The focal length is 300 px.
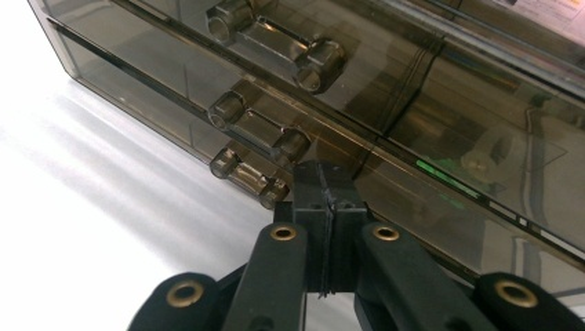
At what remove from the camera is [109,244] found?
120 millimetres

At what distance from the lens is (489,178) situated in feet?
0.261

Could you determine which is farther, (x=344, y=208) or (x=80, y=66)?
(x=80, y=66)

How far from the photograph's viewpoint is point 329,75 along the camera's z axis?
0.072 meters

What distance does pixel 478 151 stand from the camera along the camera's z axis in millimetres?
75

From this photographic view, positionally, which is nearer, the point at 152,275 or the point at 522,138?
the point at 522,138

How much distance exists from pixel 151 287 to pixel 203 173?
0.179 ft

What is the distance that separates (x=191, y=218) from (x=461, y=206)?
0.105 m

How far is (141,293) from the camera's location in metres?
0.114

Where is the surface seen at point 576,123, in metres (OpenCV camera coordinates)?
(0.057, -0.008, 0.060)

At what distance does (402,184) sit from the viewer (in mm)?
88

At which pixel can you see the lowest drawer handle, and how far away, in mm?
(249, 178), 128 mm

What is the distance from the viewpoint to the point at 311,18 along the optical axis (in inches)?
2.78

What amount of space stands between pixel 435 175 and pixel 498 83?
0.107 feet

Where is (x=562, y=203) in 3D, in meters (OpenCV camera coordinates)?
(0.068, 0.010, 0.075)

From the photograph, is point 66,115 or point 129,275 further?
point 66,115

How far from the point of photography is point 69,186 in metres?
0.129
